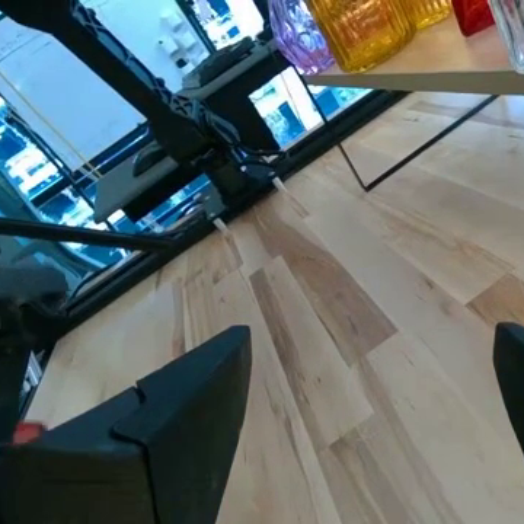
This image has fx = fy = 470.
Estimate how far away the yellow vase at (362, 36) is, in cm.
32.2
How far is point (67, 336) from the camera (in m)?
0.706
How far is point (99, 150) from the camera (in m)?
3.077
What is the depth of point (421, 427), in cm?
26.2
